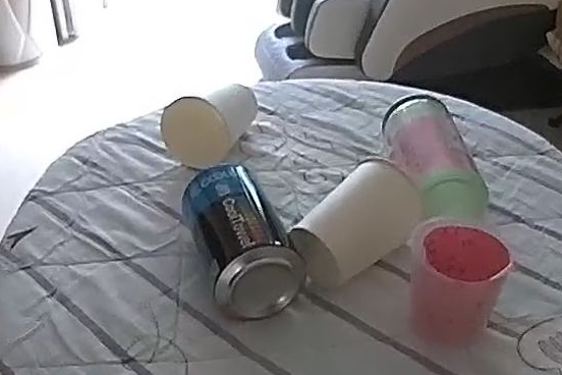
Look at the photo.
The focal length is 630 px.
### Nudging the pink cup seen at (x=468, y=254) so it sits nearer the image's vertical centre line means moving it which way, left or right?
left

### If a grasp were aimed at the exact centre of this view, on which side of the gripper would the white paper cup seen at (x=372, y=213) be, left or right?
right

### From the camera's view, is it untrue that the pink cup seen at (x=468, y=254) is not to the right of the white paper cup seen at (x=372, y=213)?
yes

